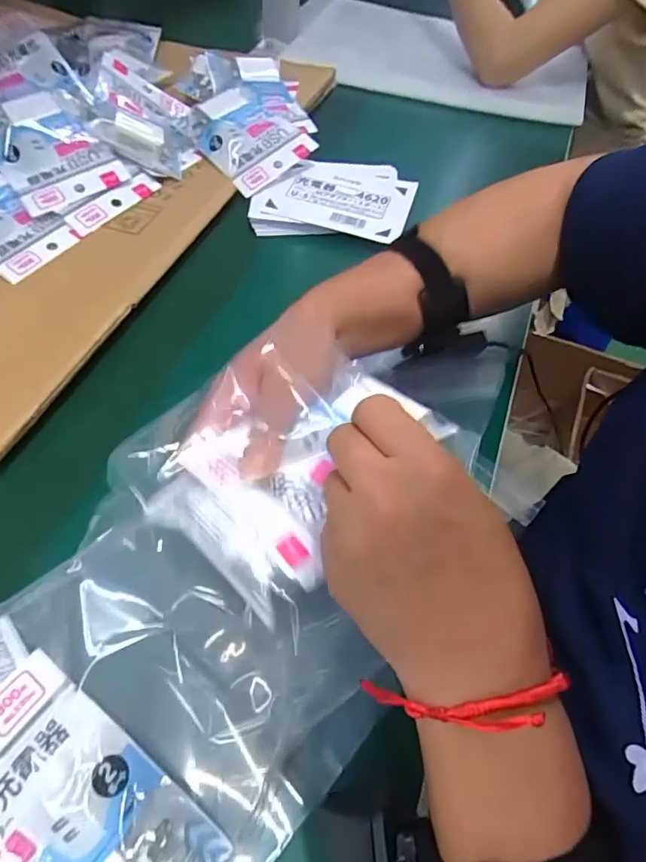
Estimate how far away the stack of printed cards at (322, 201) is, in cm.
54.3
